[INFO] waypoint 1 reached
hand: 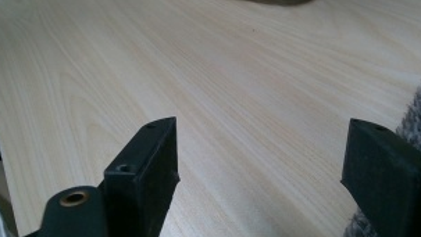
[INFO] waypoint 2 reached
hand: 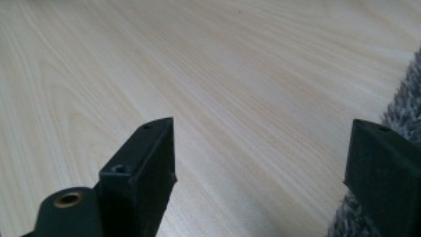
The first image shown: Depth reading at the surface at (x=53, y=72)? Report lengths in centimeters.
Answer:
28.6 cm
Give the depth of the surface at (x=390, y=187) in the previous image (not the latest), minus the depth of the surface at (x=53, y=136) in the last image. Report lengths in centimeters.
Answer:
-14.3 cm
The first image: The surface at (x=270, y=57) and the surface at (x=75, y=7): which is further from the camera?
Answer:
The surface at (x=75, y=7)
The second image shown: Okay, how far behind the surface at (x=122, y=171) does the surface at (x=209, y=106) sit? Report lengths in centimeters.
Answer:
11.0 cm
